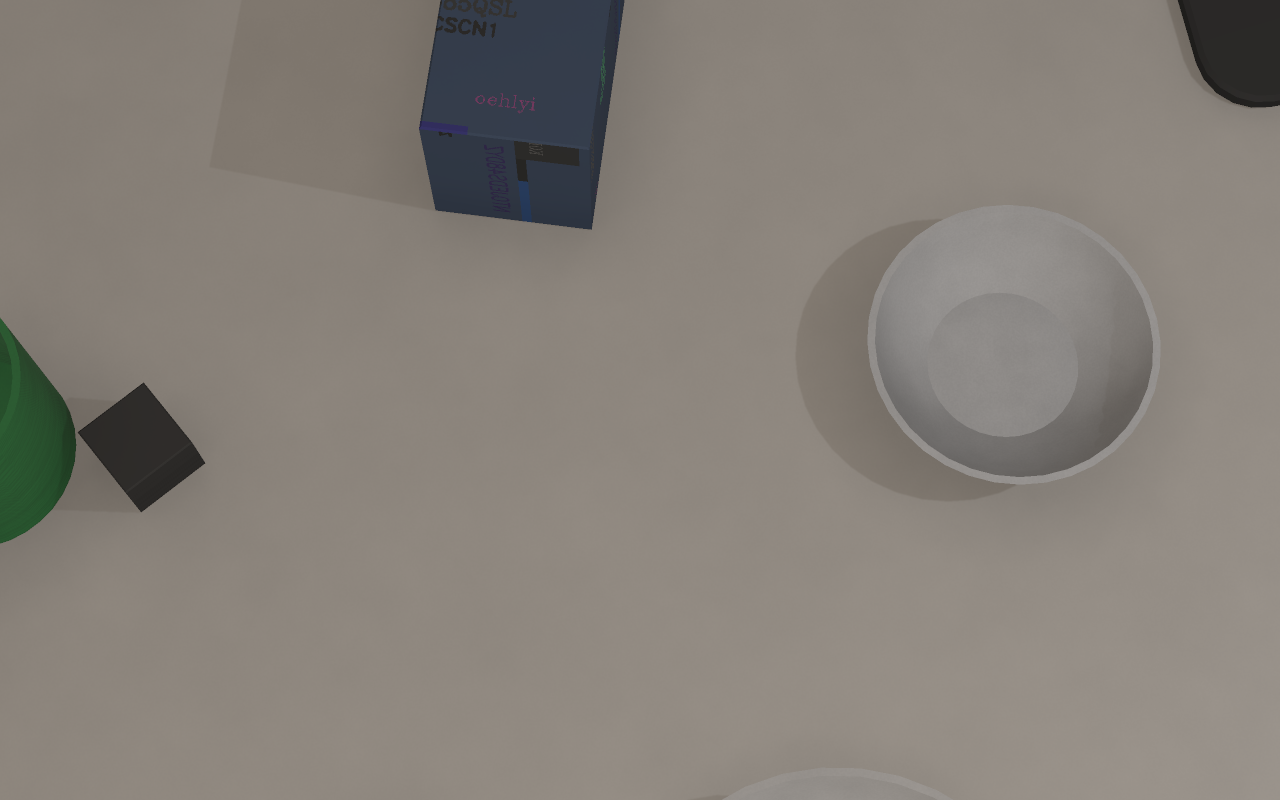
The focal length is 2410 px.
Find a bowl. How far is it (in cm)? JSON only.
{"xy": [1014, 344], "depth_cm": 97.5}
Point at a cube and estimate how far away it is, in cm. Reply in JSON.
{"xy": [142, 447], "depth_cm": 93.1}
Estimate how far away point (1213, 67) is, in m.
1.00
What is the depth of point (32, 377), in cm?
89.6
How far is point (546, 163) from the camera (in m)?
0.93
